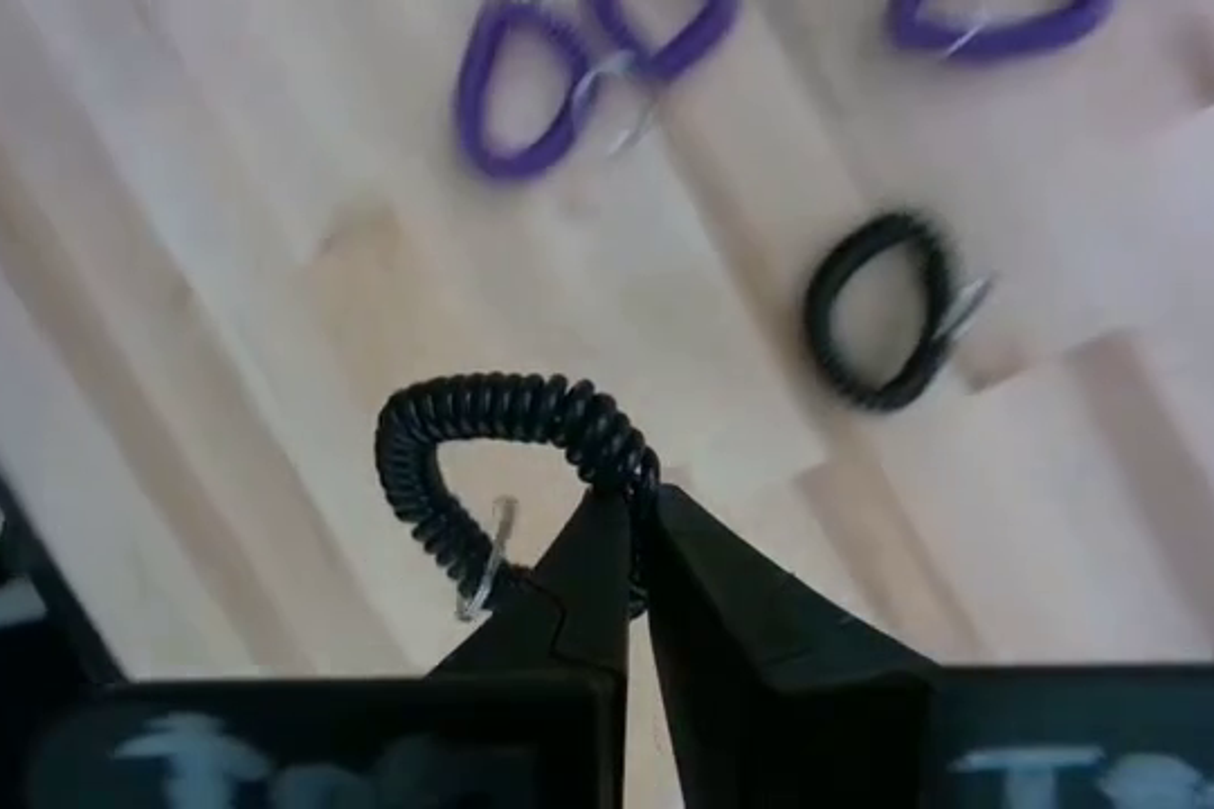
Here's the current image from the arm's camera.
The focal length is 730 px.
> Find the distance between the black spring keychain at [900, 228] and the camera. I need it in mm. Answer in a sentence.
From where the picture was taken, the black spring keychain at [900, 228] is about 206 mm away.
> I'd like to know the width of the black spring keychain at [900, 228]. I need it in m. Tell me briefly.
The black spring keychain at [900, 228] measures 0.048 m across.
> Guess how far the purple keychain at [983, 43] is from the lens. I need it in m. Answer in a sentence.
The distance between the lens and the purple keychain at [983, 43] is 0.191 m.
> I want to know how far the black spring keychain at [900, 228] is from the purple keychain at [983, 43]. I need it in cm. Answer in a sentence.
The 3D distance between the black spring keychain at [900, 228] and the purple keychain at [983, 43] comes to 5.0 cm.
